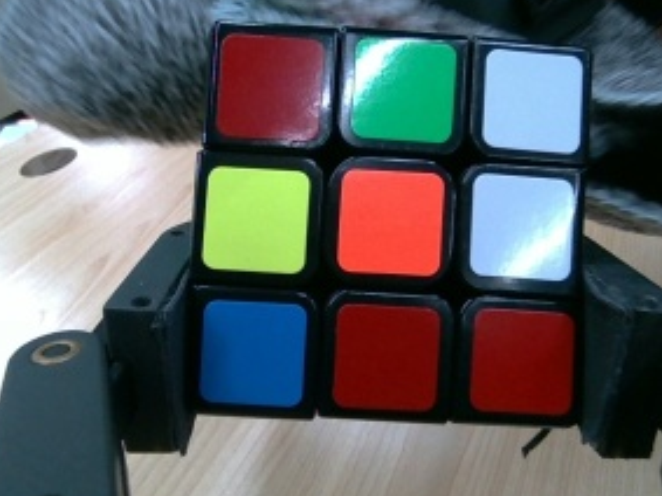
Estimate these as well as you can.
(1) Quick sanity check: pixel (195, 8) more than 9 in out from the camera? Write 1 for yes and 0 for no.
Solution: 0
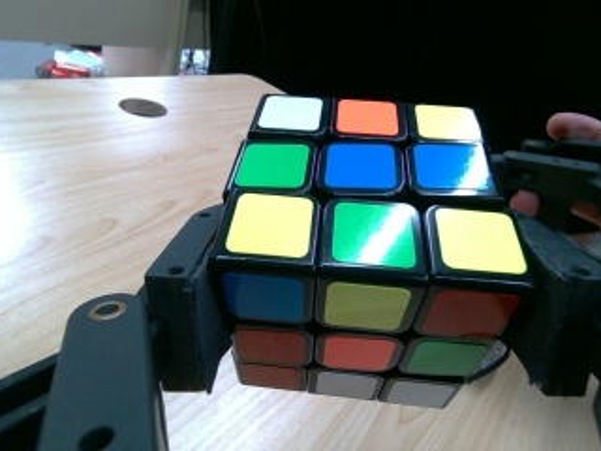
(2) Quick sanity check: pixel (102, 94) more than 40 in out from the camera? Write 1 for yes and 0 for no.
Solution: 0
